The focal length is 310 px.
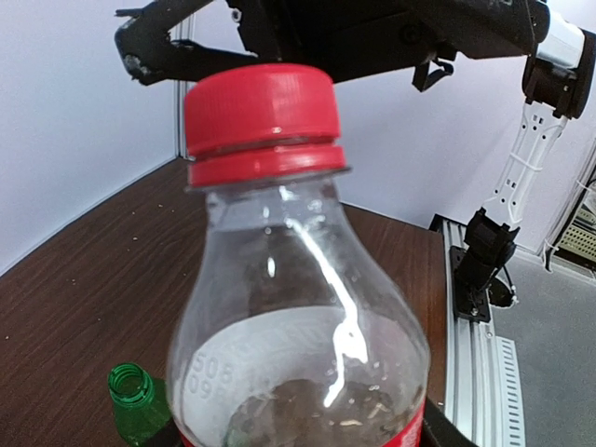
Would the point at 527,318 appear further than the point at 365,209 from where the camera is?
No

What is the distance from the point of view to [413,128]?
0.62 meters

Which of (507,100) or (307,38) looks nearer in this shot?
(307,38)

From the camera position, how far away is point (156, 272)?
446mm

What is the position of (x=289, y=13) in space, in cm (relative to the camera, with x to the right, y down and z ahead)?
(-0.7, -8.9, 10.5)

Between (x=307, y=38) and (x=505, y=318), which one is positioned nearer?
(x=307, y=38)

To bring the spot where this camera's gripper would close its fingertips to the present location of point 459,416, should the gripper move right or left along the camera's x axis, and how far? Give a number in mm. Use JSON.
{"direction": "right", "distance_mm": 191}

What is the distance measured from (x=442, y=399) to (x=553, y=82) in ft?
1.46

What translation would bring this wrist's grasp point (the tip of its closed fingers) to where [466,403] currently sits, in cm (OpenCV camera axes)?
(20.7, 16.9, 23.7)

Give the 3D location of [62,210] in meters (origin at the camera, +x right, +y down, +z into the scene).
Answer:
(-0.487, -0.045, 0.496)

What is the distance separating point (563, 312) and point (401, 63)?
677 millimetres

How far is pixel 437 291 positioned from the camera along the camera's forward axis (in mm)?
505

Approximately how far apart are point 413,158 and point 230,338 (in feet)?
2.21

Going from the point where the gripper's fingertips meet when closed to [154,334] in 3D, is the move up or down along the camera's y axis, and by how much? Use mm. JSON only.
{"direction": "down", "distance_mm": 78}

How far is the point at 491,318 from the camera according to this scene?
1.511 ft

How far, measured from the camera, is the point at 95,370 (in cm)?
29.4

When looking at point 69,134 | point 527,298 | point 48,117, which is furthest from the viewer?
point 527,298

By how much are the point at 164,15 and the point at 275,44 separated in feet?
0.15

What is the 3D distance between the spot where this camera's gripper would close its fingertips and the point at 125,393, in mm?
142

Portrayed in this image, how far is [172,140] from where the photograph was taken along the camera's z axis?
78.3 centimetres

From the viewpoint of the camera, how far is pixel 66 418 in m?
0.23

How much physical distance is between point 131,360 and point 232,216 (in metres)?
0.37

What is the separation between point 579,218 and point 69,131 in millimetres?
1309

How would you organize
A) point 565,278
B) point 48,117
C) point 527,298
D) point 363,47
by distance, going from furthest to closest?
point 565,278 → point 527,298 → point 48,117 → point 363,47

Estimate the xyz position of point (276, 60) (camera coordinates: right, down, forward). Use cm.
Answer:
(-1.1, -6.5, 10.4)

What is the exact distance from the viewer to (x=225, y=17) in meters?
0.61

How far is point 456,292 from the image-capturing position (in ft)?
1.61
